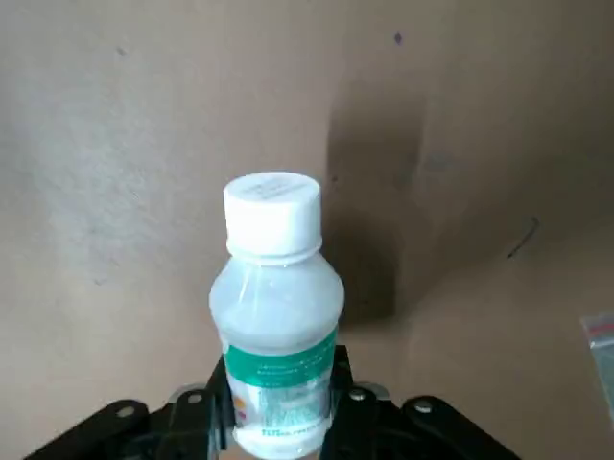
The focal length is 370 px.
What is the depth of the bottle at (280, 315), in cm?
11.4
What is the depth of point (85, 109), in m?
0.149
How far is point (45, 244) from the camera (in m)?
0.177
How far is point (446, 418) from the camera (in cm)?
9.6
